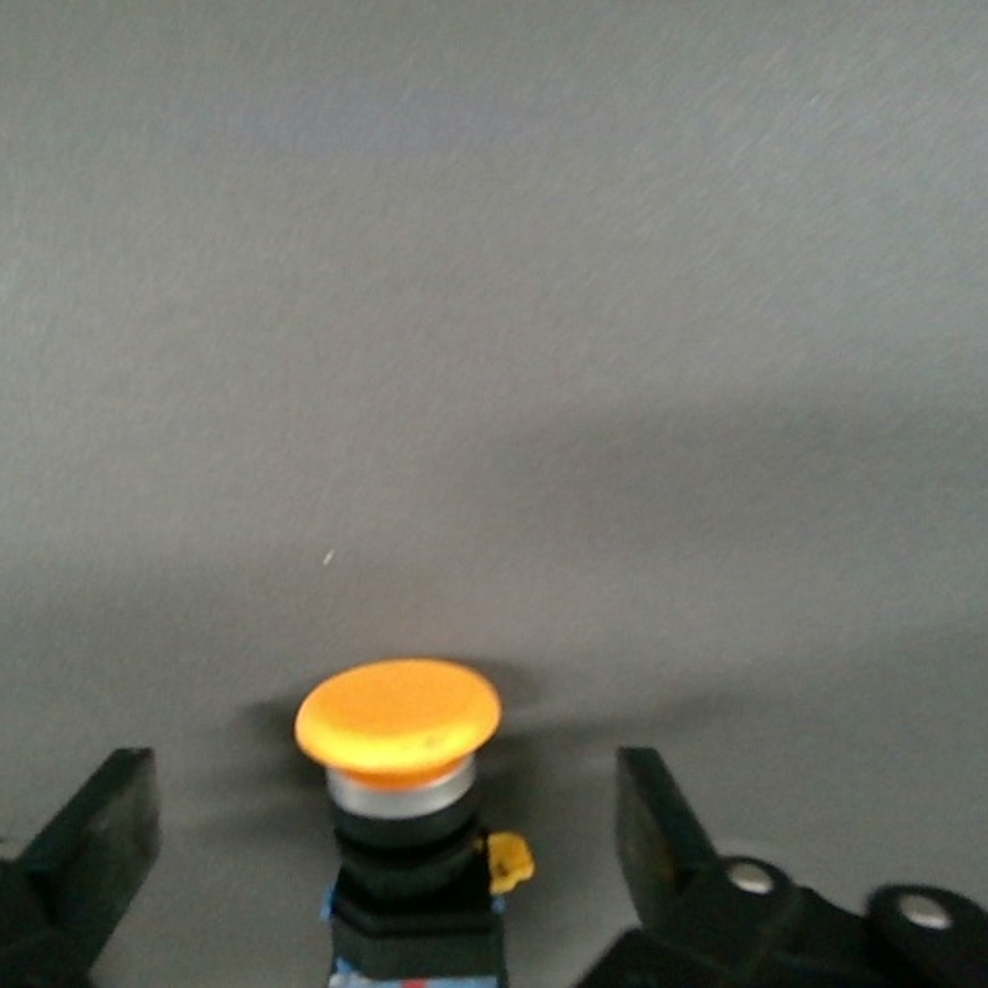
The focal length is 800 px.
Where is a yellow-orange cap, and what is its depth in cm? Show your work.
Position in the image: (392, 721)
Edges: (297, 723), (497, 723)
Apparent size = 497 − 297 = 200 px
Actual size ≈ 3.8 cm
Depth = focal length × actual size ÷ apparent size = 800 × 3.8 ÷ 200 = 15.2 cm
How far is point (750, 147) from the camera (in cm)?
15.6
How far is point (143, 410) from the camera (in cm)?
16.5
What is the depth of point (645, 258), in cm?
15.9
